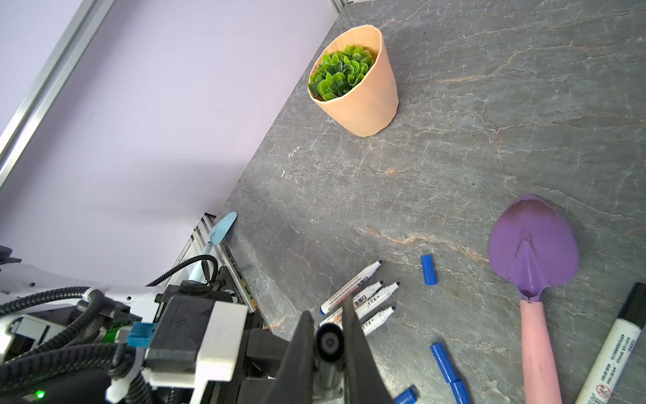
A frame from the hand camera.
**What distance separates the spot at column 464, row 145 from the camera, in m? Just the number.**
0.33

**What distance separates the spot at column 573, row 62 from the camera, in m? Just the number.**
0.29

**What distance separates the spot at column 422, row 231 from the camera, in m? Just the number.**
0.32

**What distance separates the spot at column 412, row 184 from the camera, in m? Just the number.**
0.35

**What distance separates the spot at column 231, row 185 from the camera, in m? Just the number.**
0.70

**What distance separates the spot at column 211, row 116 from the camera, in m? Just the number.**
0.59

